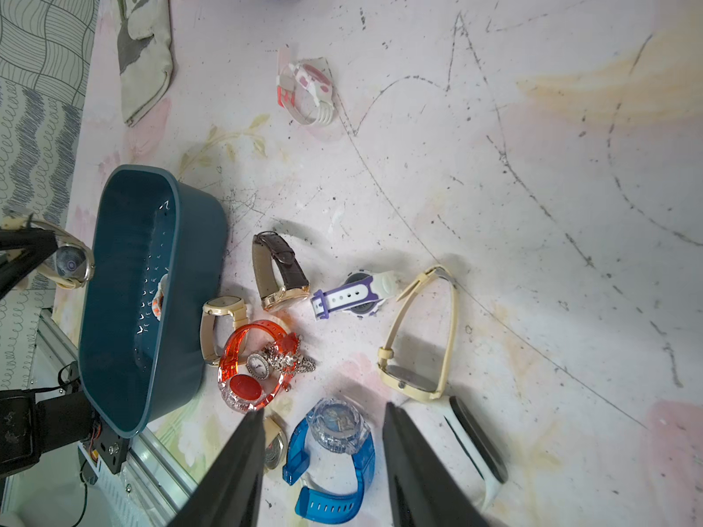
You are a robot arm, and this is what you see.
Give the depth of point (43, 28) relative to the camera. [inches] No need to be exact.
18 inches
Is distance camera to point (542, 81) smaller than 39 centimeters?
Yes
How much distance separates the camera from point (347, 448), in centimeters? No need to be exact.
20 centimeters
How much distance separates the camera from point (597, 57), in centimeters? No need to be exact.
18 centimeters
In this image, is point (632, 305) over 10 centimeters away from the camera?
Yes
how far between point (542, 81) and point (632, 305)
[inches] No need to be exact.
5 inches
